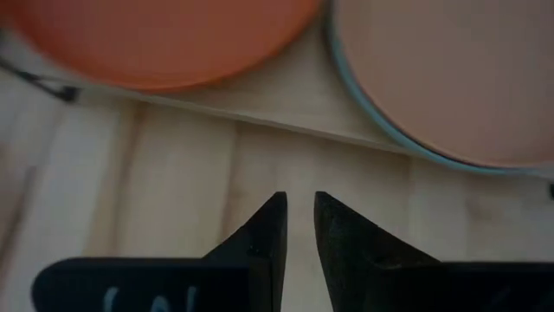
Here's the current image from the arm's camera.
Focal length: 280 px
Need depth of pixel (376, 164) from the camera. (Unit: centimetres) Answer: Approximately 21.6 centimetres
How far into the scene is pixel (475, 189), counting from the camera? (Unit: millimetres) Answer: Approximately 217 millimetres
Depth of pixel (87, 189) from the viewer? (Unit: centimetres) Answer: Approximately 20.0 centimetres
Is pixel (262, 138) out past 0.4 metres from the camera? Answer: No
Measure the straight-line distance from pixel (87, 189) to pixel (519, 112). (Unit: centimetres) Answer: Approximately 30.1 centimetres
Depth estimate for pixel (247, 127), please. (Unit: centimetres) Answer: Approximately 21.5 centimetres
